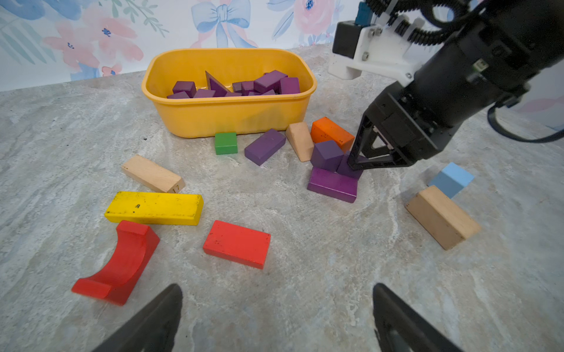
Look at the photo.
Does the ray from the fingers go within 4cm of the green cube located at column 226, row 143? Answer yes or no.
No
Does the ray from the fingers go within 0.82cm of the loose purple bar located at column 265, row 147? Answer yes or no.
No
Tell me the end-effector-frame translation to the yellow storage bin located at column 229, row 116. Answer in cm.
Move 6.9cm to the left, 3.6cm up and 22.6cm forward.
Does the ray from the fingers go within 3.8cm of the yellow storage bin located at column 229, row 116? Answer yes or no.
No
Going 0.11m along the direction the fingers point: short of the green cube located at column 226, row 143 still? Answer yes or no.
Yes
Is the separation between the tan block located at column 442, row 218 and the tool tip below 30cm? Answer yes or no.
Yes
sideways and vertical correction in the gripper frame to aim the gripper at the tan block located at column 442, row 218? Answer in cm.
To center the tan block located at column 442, row 218 on the tool axis, the gripper moves 18.4cm to the right and 4.8cm down.
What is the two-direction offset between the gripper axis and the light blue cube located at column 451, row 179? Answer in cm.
In the end effector's frame, pointing the fingers straight at the light blue cube located at column 451, row 179 calls for a shift of 22.5cm to the right and 2.9cm down.
